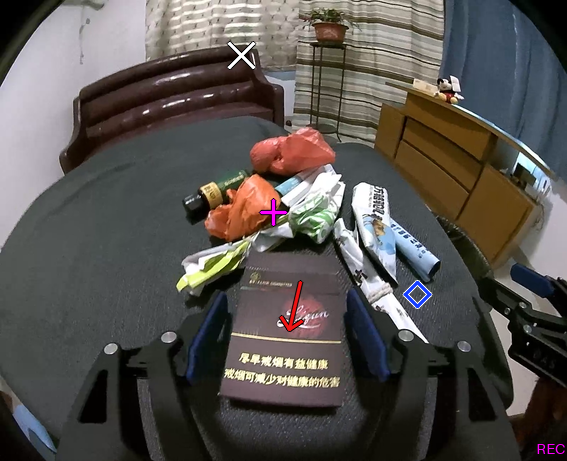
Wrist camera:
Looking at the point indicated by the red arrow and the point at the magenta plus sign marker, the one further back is the point at the magenta plus sign marker.
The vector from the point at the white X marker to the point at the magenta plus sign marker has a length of 211.3 cm.
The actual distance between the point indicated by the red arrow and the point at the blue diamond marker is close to 9.1 cm.
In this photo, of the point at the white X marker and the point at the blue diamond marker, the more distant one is the point at the white X marker.
